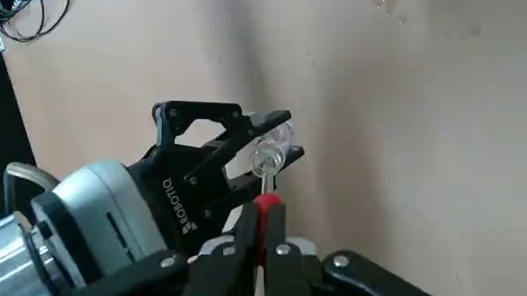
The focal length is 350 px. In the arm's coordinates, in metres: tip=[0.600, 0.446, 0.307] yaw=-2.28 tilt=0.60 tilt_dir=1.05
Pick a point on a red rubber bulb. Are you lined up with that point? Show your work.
Red rubber bulb: pixel (267, 201)
Spot straight below the gripper: (427, 96)
Gap right in the image ≈ 0.004 m
Gap up in the image ≈ 0.011 m (measured in the arm's xy plane; from this camera angle, the point appears below the landing spot)
Image right, in the arm's axes = (cos(yaw), sin(yaw)) = (cos(-2.28), sin(-2.28)) = (-0.651, -0.759)
Image up, in the arm's axes = (-sin(yaw), cos(yaw)) = (0.759, -0.651)
Move = gap right × image right + gap up × image up = 0.004 × (-0.651, -0.759) + 0.011 × (0.759, -0.651) = (0.006, -0.010) m
Target = tip + move = (0.600, 0.446) + (0.006, -0.010) = (0.606, 0.436) m
Length of the move = √(0.006² + (-0.010)²) = 0.012 m
Lined up (within 0.02 m)? 0.012 < 0.02, so yes
